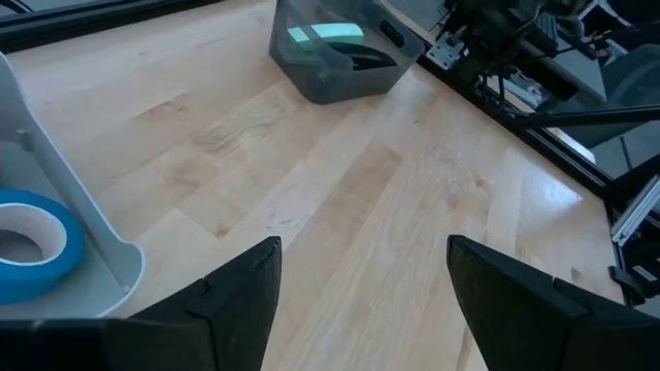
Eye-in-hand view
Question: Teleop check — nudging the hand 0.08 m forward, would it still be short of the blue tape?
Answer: No.

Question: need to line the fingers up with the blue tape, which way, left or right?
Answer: The answer is left.

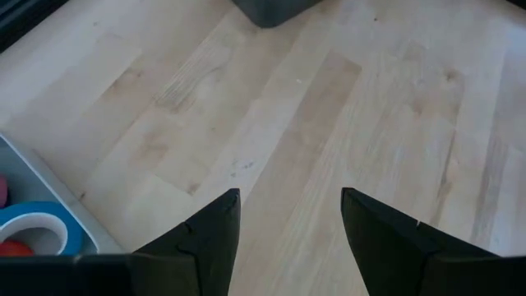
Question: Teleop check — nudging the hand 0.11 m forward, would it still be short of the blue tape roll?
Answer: No.

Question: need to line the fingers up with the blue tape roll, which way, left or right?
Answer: The answer is left.

